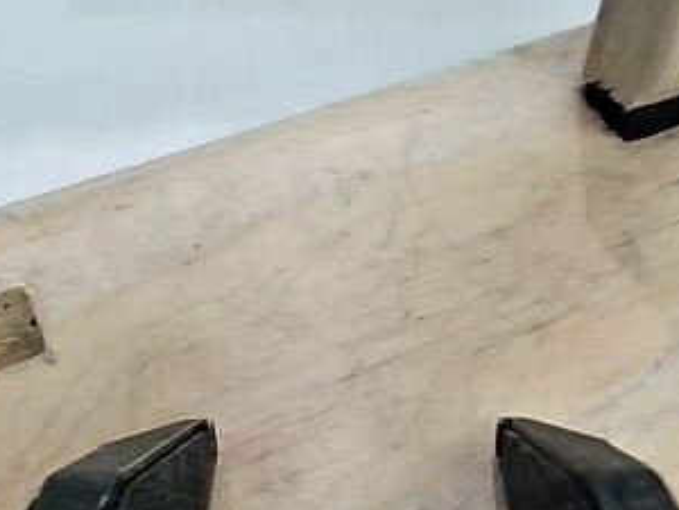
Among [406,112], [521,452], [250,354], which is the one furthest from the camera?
[406,112]

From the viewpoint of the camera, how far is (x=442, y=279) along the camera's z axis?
0.405ft

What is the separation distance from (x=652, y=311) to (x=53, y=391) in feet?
0.33

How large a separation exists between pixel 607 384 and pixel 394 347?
0.117ft

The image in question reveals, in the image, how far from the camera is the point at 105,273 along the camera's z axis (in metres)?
0.13

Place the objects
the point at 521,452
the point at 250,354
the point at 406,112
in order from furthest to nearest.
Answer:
the point at 406,112 → the point at 250,354 → the point at 521,452

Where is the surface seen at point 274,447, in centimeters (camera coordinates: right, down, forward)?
(-1.0, 3.0, 10.4)

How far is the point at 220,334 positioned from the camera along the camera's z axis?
11.8 cm

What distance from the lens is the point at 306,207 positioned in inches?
5.32

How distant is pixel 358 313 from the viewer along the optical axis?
120 millimetres

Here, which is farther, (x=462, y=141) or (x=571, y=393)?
(x=462, y=141)

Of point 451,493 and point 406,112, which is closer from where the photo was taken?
point 451,493

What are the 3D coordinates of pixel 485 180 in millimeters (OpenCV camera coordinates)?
(29, -14, 139)

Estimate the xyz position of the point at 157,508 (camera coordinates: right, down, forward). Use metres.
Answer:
(-0.021, 0.029, 0.076)

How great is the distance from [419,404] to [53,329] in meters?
0.06

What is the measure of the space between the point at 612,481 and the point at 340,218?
77 millimetres

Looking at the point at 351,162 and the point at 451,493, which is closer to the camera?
the point at 451,493

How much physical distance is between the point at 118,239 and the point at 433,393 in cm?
6.5

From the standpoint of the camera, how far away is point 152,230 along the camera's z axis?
133 millimetres

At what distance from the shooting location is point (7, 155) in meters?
0.16

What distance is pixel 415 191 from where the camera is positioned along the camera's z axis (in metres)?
0.14

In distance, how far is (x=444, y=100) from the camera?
0.507 feet

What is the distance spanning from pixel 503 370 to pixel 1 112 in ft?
0.43
